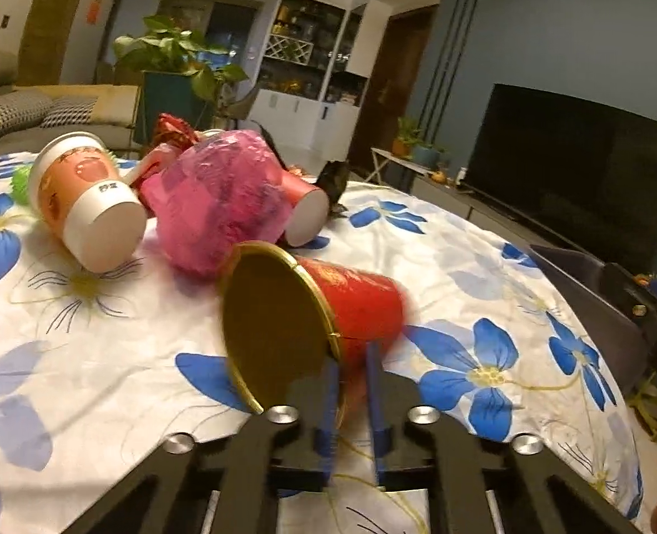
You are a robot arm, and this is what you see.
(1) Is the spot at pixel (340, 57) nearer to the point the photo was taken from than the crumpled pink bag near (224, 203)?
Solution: No
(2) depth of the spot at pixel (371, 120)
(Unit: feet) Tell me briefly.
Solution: It's roughly 14 ft from the lens.
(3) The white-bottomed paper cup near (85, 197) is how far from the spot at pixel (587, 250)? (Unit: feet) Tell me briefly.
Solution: Just about 6 ft.
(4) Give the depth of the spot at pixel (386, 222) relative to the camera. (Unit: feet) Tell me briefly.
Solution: 1 ft from the camera.
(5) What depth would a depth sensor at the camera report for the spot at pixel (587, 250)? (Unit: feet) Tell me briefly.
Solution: 5 ft.
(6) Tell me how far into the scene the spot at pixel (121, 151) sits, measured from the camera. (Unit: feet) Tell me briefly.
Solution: About 4 ft.
